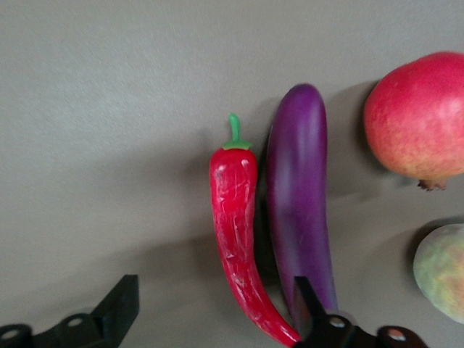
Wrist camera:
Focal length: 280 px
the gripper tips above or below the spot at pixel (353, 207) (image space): below
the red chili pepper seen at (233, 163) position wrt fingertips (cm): 1 right, 7 up, 2 forward
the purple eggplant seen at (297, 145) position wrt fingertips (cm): 5 right, 8 up, 1 forward
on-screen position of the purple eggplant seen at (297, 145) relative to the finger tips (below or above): above
